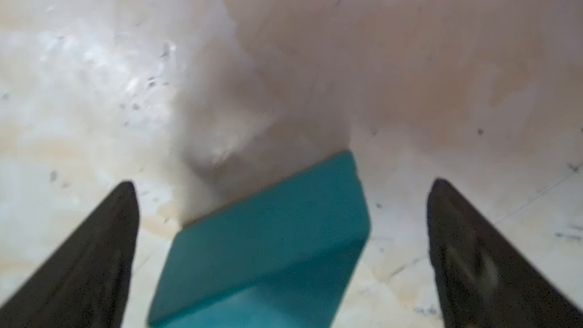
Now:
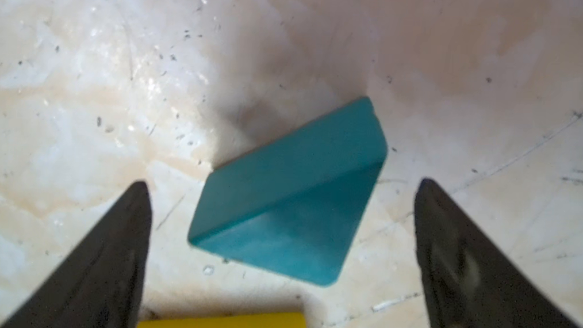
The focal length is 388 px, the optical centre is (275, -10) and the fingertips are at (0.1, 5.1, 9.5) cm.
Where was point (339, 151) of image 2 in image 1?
[318, 221]
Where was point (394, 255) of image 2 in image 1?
[377, 316]
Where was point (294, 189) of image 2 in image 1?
[268, 265]
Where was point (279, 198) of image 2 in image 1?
[251, 277]
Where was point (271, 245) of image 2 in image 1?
out of view
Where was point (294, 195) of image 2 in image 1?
[268, 274]
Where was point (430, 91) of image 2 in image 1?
[418, 143]
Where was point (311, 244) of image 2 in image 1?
[288, 327]
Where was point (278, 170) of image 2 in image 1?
[251, 238]
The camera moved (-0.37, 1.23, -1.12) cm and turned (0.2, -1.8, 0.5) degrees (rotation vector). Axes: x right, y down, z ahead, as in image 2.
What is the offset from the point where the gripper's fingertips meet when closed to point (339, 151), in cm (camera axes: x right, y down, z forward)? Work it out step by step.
Same point in image 1: (318, 221)
Lens distortion: small
Without the rotation = (318, 221) rotated by (-0.2, 1.8, -0.5) degrees = (333, 223)
Shift in y = 223 − 151 = 72 px
Pixels from centre = 223 − (-10) = 233 px
Depth = (focal length × move down − pixels from centre × move ahead) ÷ shift = (388 × 1.23 − 233 × (-1.12)) ÷ 72 = (477.24 − (-260.96)) ÷ 72 = 738.2 ÷ 72 = 10.3 cm
Right of the camera ≈ 1.7 cm
Down from the camera ≈ 4.0 cm
Offset = (right, down, depth) − fingertips = (1.7, 4.0, 10.3) − (0.1, 5.1, 9.5) = (1.6, -1.1, 0.8) cm
Is that point where the fingertips would close? maybe
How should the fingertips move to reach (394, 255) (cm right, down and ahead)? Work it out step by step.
Same point in image 1: (377, 316)
Lens distortion: small
Without the rotation = (377, 316) rotated by (-0.2, 1.8, -0.5) degrees = (393, 320)
Shift in y = 320 − 255 = 65 px
Pixels from centre = 320 − (-10) = 330 px
Depth = (focal length × move down − pixels from centre × move ahead) ÷ shift = (388 × 1.23 − 330 × (-1.12)) ÷ 65 = (477.24 − (-369.6)) ÷ 65 = 846.84 ÷ 65 = 13.0 cm
Right of the camera ≈ 4.0 cm
Down from the camera ≈ 8.3 cm
Offset = (right, down, depth) − fingertips = (4.0, 8.3, 13.0) − (0.1, 5.1, 9.5) = (3.9, 3.2, 3.5) cm
Is that point where the fingertips would close? no
